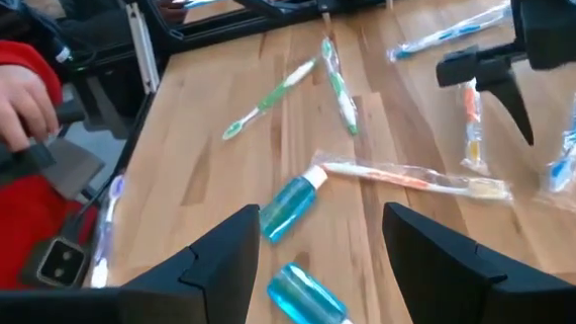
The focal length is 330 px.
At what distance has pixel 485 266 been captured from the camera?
0.064 m

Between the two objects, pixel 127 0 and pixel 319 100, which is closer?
pixel 319 100

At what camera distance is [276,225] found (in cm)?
32.9

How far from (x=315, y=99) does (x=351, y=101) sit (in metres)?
0.054

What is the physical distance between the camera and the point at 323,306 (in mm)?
267

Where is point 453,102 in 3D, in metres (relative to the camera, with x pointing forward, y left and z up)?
(0.380, -0.195, 0.070)

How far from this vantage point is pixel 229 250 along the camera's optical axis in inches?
2.84

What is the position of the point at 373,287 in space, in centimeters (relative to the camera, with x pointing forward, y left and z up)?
(28.2, -7.4, -10.8)

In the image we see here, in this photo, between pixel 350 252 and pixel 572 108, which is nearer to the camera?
pixel 350 252

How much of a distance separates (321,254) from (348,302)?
0.049 meters

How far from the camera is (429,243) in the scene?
0.076m

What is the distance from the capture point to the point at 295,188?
344mm

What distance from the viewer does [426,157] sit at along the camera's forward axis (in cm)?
34.4

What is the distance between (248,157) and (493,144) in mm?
277

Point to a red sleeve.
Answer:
(6, 54)

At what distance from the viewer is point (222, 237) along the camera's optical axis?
0.259ft

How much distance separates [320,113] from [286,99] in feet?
0.206

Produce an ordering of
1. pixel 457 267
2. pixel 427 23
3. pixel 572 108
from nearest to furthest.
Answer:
pixel 457 267 < pixel 572 108 < pixel 427 23
